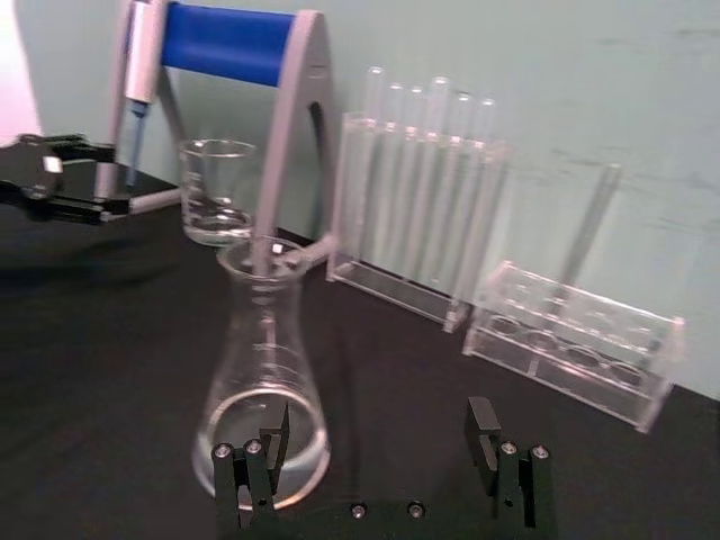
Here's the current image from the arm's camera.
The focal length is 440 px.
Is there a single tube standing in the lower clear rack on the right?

Yes, there is one

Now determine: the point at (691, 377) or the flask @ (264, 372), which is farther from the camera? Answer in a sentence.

It would be the point at (691, 377).

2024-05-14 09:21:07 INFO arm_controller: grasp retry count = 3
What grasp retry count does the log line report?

3 retries

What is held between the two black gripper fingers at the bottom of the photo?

Nothing, it's empty

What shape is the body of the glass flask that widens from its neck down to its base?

Conical

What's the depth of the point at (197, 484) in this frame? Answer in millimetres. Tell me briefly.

Roughly 268 mm.

